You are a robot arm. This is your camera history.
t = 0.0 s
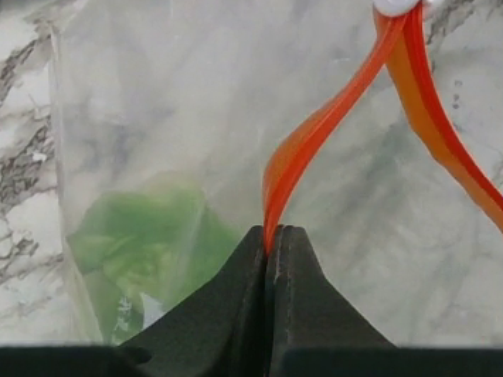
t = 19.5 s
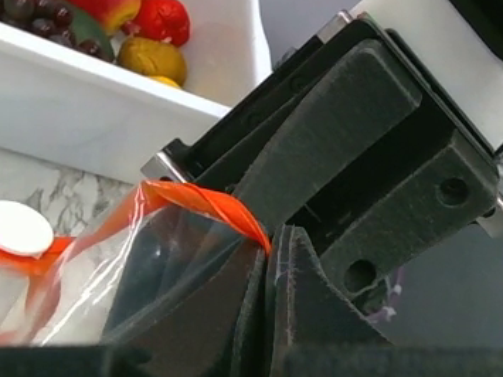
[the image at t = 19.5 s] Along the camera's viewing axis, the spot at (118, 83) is 40.2 cm out.
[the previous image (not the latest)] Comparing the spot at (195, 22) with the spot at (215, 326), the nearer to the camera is the spot at (215, 326).
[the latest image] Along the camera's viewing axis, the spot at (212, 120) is 43.7 cm out.
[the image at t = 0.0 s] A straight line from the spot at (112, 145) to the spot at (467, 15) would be 28.5 cm long.
